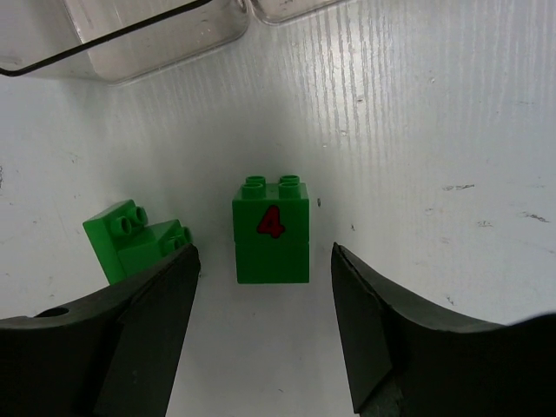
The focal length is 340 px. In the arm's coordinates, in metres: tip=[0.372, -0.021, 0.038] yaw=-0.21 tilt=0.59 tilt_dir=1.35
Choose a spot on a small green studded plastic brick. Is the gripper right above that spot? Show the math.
Small green studded plastic brick: pixel (271, 212)
Spot straight below the gripper: (263, 251)
Offset right in the picture: about 0.004 m
Offset up in the picture: about 0.019 m
Picture right, in the arm's axes = (cos(yaw), sin(yaw)) = (cos(-0.21), sin(-0.21)) = (0.978, -0.208)
Picture up, in the arm's axes = (-sin(yaw), cos(yaw)) = (0.208, 0.978)
Move = offset right * picture right + offset up * picture up = 0.004 * (0.978, -0.208) + 0.019 * (0.208, 0.978) = (0.008, 0.018) m
Goal = tip + move = (0.372, -0.021) + (0.008, 0.018) = (0.380, -0.003) m
Length of the move = sqrt(0.008^2 + 0.018^2) = 0.01970 m
Lined up (within 0.02 m)? 0.01970 < 0.02, so yes
